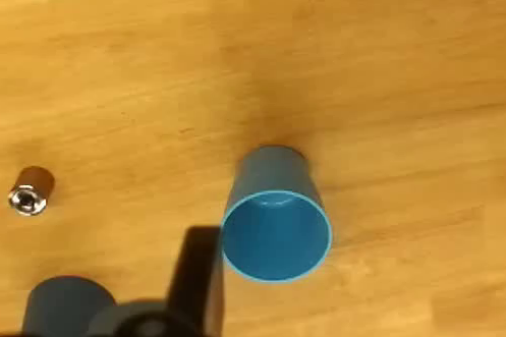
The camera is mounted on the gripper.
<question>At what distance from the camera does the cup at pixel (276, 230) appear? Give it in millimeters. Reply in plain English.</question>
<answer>Relative to the camera, the cup at pixel (276, 230) sits at a depth of 560 millimetres.</answer>
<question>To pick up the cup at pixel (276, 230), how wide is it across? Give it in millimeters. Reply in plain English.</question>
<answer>For the cup at pixel (276, 230), the width is 74 millimetres.</answer>
